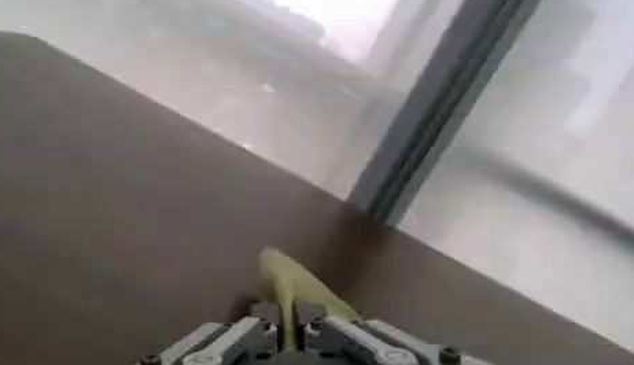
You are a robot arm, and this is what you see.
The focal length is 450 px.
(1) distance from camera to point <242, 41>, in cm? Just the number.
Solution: 70.7
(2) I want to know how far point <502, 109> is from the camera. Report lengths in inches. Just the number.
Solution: 30.3
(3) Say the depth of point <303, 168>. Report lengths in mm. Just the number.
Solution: 769
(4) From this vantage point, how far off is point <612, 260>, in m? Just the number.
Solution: 0.846
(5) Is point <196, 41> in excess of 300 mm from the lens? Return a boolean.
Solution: true
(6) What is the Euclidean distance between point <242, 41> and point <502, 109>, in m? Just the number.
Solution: 0.431
